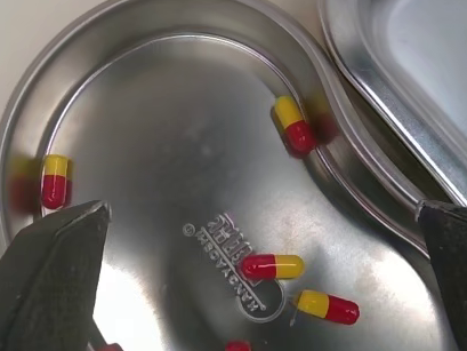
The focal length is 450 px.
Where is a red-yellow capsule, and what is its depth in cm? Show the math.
Position in the image: (256, 266)
Endpoints: (241, 266), (304, 266)
Apparent size = 304 - 241 = 63 px
Physical size ≈ 2.0 cm
Distance from the camera = focal length × physical size / apparent size = 450 × 2.0 / 63 = 14.3 cm
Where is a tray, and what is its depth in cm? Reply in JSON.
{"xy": [455, 6], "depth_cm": 16.5}
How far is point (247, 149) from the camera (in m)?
0.153
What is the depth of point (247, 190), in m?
0.150
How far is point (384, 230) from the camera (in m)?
0.144
